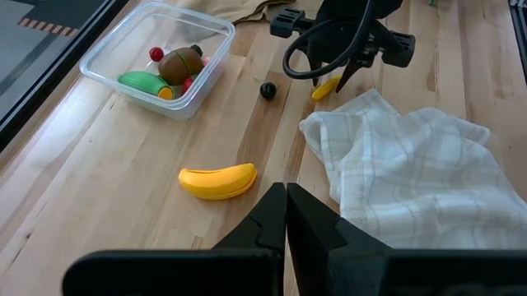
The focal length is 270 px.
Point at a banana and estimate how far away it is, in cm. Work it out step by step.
Position in the image: (220, 184)
Edges: (182, 186), (255, 179)
Span in the image = sqrt((255 - 182)^2 + (186 - 179)^2) = 73 px
Actual span: about 8.8 cm
Distance from the camera = focal length * actual span / span in the image = 270 * 8.8 / 73 = 32.5 cm
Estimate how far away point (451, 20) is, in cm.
49.4
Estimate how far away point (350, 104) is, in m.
0.392
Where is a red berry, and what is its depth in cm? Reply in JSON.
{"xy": [156, 52], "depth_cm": 43.1}
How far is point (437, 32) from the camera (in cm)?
47.9
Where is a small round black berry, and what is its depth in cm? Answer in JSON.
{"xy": [268, 89], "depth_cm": 39.7}
